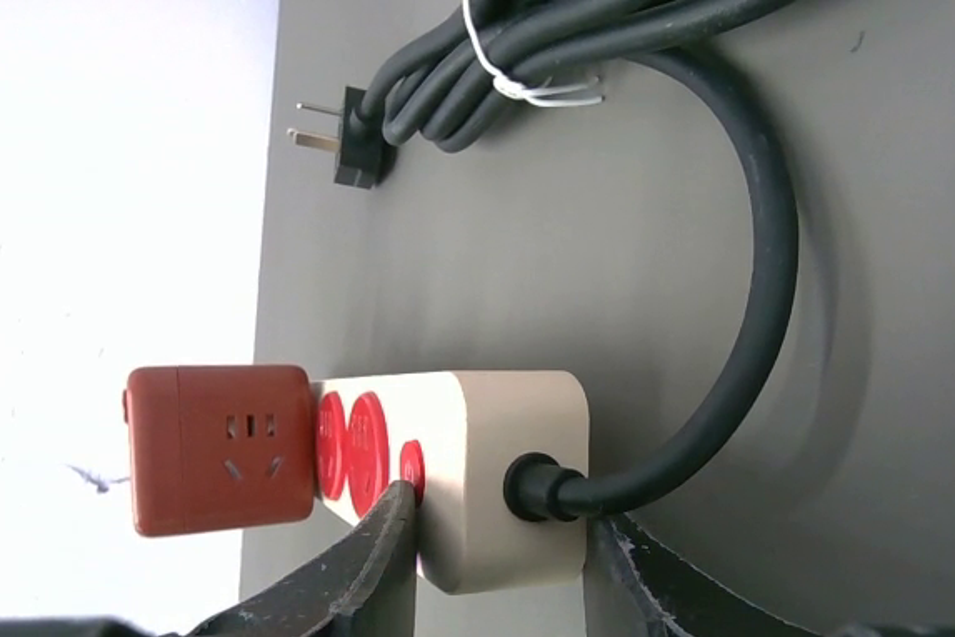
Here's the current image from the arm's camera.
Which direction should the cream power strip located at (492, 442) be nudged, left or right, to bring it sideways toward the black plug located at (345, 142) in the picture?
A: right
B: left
B
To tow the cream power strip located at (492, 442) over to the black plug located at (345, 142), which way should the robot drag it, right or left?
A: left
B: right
A
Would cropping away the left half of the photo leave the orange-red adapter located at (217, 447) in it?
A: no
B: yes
A
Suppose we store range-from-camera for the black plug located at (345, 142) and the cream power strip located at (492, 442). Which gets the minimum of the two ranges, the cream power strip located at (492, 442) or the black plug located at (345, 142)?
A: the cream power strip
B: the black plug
A
